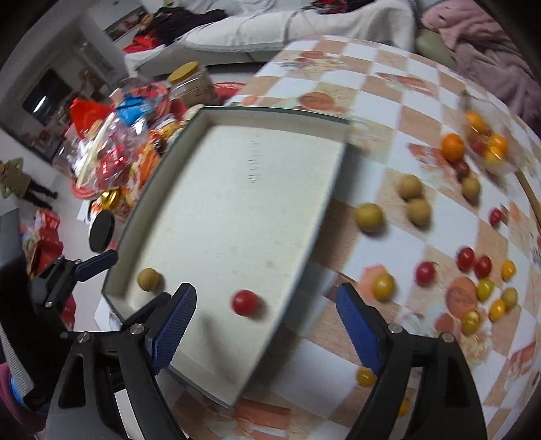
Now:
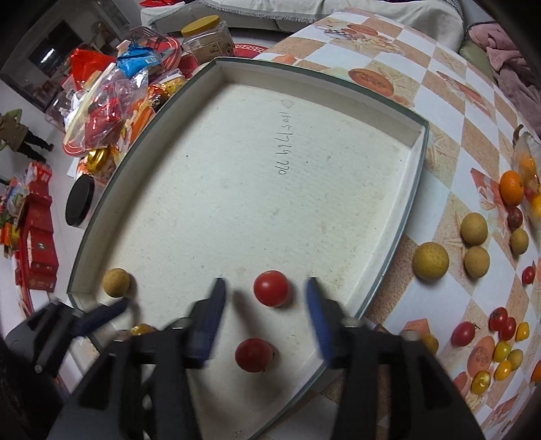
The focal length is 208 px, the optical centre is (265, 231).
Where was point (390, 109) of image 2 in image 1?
[322, 120]
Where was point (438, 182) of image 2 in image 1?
[373, 162]
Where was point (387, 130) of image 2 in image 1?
[326, 136]
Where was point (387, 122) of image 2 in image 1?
[324, 130]
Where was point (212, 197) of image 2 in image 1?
[209, 206]
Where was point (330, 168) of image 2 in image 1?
[285, 172]
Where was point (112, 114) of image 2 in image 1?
[120, 159]
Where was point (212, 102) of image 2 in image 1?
[202, 141]
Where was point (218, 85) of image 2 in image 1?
[205, 129]
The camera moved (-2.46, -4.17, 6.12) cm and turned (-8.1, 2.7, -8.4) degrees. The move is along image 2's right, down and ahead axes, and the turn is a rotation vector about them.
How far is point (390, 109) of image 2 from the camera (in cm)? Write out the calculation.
Match in image 1: (322, 120)
Lens distortion: too large to triangulate
Estimated depth ≈ 11.6 cm
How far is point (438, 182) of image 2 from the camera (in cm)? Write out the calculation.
Match in image 1: (373, 162)
Lens distortion: too large to triangulate
Estimated depth ≈ 12.4 cm
